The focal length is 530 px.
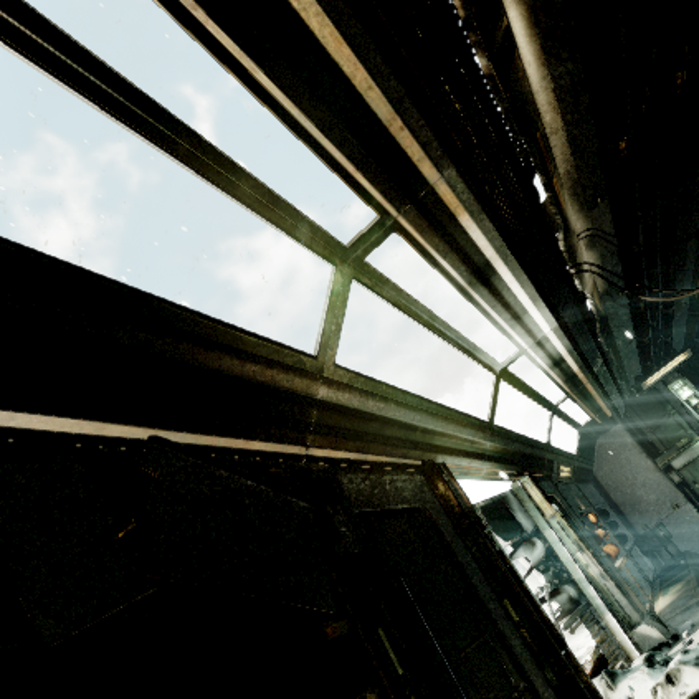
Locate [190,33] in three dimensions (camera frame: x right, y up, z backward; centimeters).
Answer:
(-57, 116, -199)

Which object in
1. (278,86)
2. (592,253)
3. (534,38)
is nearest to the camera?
(278,86)

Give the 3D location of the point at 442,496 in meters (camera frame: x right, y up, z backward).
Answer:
(0.80, -1.23, -4.42)

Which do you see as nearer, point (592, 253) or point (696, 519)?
point (592, 253)

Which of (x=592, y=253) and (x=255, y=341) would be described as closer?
(x=255, y=341)

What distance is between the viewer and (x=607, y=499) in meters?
14.7

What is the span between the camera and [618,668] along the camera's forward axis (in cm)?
664

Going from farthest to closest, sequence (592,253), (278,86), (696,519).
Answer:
(696,519), (592,253), (278,86)

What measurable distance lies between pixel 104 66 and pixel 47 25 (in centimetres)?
20

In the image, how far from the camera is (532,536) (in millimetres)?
7618

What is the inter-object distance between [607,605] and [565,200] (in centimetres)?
547

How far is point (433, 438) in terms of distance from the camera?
483 cm

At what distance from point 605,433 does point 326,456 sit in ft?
46.5

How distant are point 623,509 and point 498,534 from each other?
30.1 feet

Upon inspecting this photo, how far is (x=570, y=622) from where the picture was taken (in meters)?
6.76

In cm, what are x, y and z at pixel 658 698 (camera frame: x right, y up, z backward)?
(277, -311, -451)

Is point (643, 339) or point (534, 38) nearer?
point (534, 38)

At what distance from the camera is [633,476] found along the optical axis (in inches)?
568

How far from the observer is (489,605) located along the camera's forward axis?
12.7 ft

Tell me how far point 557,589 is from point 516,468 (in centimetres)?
174

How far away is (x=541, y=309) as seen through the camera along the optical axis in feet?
18.2

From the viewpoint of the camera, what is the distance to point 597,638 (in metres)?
6.87

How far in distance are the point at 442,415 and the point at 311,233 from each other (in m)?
2.53
